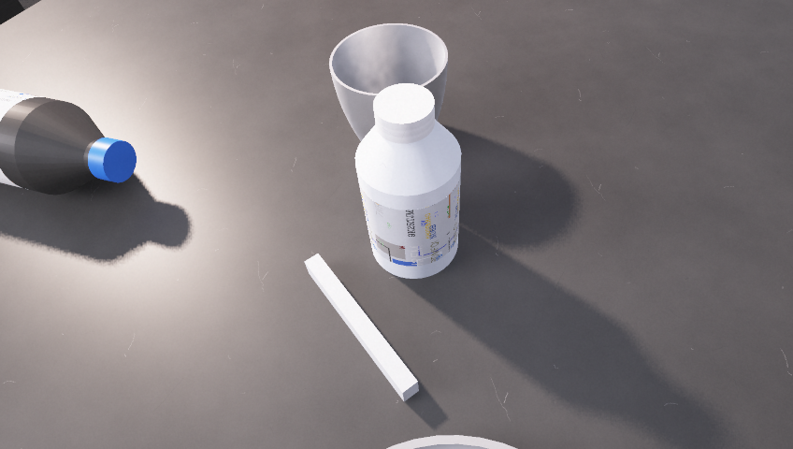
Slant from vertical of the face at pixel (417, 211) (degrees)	1
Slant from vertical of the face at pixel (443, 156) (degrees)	34
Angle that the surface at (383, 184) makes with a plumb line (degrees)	34
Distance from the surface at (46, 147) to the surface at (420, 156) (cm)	26.6
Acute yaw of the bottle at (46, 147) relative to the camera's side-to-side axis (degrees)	18
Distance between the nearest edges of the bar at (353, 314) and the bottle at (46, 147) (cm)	15.4
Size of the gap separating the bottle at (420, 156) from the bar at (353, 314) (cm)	3.0
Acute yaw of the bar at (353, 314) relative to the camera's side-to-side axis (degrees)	54
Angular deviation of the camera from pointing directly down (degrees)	37
